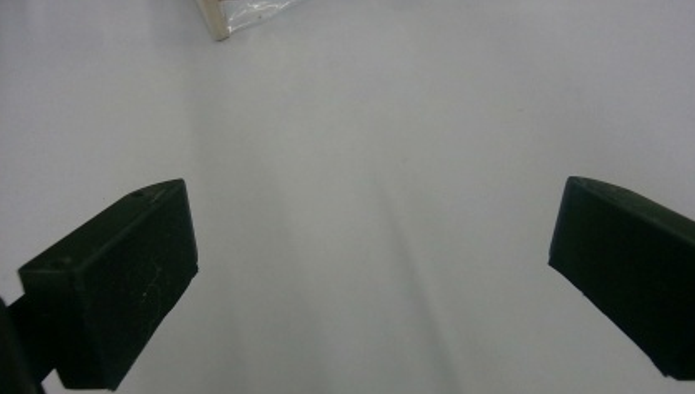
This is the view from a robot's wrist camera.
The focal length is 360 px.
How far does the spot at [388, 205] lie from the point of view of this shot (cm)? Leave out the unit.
20.8

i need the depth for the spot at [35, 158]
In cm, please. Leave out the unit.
23.1

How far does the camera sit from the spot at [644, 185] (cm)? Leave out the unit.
20.4

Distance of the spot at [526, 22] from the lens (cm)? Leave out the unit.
24.4

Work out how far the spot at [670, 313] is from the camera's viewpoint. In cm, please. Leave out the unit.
6.3

